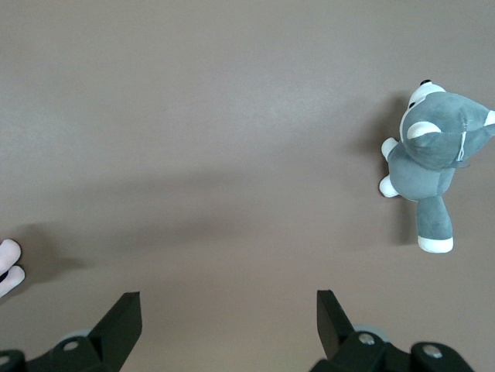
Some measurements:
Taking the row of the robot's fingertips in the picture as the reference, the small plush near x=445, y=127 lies above it.
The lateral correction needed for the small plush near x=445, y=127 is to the right.
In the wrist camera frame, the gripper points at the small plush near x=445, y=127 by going up.
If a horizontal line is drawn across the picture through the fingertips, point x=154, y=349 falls below it.
